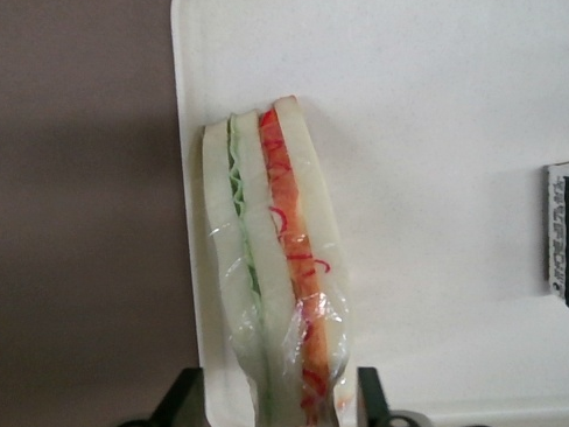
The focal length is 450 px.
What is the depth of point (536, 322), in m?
0.270
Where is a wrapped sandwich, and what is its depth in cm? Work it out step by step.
Position in the image: (275, 271)
Edge pixels: (223, 306), (348, 282)
Size in the image = sqrt((348 - 223)^2 + (306 - 282)^2) = 127 px
Actual size: about 4.6 cm
Distance = focal length * actual size / size in the image = 450 * 4.6 / 127 = 16.3 cm
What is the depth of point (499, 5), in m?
0.220
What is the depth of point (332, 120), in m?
0.226
